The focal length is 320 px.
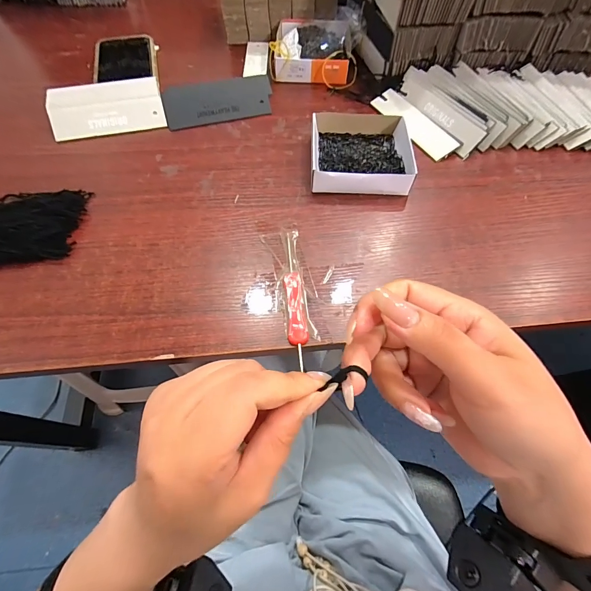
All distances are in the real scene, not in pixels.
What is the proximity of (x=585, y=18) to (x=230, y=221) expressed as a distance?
18.95 inches

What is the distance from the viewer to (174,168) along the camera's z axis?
0.364 m

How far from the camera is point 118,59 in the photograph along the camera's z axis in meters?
0.598

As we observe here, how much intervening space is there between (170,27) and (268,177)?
392 millimetres

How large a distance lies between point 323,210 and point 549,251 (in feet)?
0.716

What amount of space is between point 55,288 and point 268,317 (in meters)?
0.192

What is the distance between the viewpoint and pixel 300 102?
42.5 centimetres

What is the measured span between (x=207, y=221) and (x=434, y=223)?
226 mm

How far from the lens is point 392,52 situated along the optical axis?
403 millimetres

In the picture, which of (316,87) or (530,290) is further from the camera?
(316,87)

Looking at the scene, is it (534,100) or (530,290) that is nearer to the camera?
(530,290)

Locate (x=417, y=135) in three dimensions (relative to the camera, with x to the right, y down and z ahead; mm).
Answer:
(142, -187, 379)

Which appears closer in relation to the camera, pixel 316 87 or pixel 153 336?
pixel 153 336

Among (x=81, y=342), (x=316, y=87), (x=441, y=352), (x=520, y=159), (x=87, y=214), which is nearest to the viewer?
(x=441, y=352)

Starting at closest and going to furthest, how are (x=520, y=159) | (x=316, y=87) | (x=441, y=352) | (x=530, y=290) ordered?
(x=441, y=352), (x=530, y=290), (x=520, y=159), (x=316, y=87)

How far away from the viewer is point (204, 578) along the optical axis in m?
0.204

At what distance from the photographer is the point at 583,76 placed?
41.7 centimetres

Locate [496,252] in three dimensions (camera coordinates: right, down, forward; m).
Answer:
(0.189, -0.040, 0.306)

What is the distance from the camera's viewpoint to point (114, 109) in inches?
15.03

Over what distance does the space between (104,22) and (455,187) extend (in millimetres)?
623

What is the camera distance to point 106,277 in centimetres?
29.0

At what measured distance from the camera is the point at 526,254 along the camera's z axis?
306 millimetres

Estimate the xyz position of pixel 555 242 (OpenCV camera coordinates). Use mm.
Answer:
(252, -51, 314)
